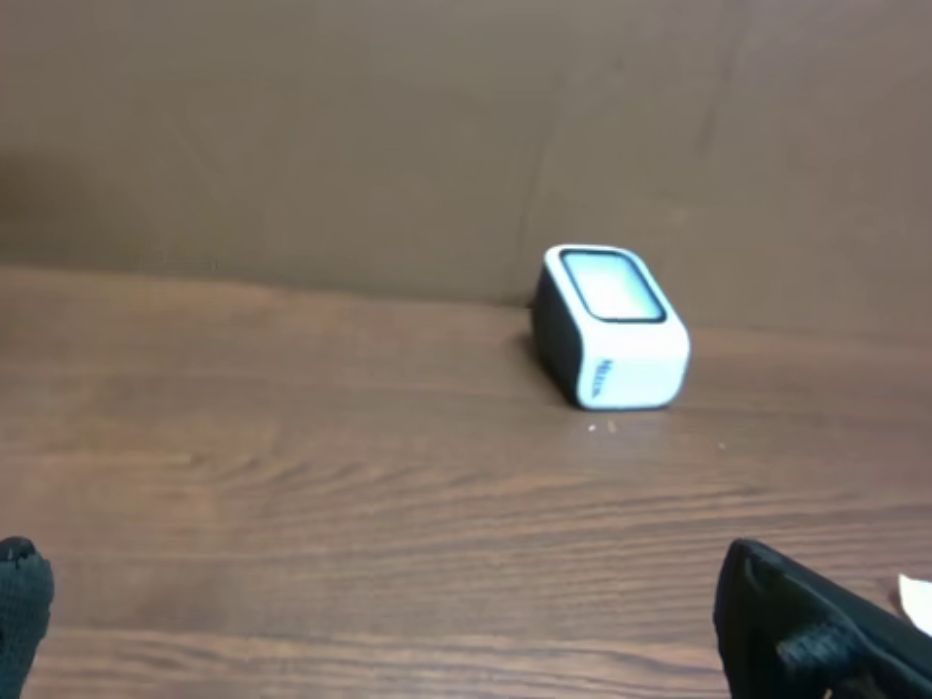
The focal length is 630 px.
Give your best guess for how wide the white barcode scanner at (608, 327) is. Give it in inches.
About 4.6 in.
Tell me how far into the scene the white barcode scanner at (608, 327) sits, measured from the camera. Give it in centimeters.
About 46.0 cm.
